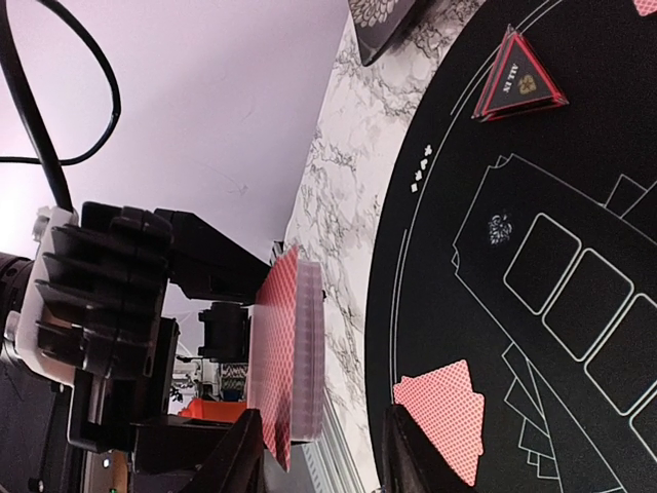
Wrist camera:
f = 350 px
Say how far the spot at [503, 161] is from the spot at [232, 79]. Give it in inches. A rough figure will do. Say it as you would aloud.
eighteen inches
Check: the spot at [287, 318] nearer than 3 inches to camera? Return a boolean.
false
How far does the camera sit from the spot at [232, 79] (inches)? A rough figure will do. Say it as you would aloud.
twenty inches
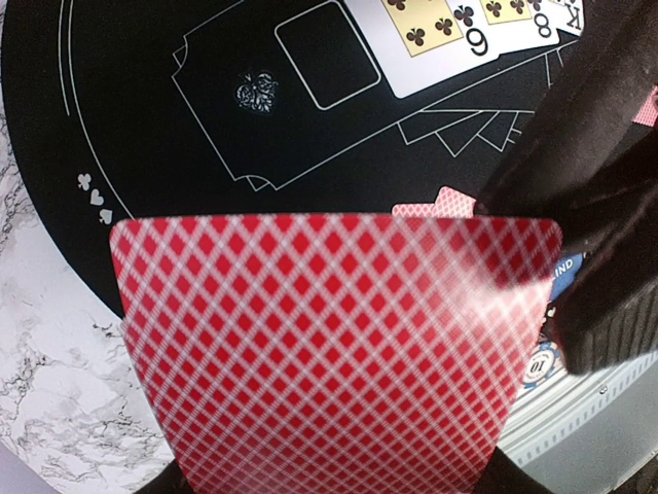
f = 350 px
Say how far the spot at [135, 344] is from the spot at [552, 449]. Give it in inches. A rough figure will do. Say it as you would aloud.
sixteen inches
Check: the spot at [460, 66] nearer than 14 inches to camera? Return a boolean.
true
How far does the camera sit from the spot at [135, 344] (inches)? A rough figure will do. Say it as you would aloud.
two inches
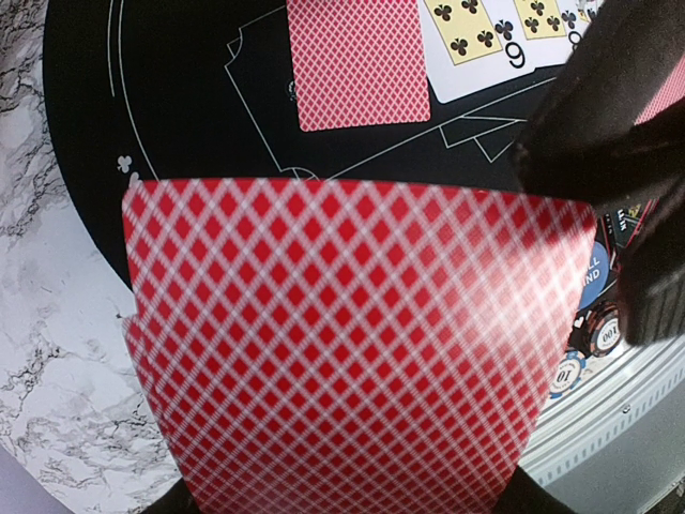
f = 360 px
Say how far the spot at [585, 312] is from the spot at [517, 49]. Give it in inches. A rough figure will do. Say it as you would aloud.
seven inches
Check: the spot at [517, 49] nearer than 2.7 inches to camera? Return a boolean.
false
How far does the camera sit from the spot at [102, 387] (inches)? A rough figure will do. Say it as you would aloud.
eight inches
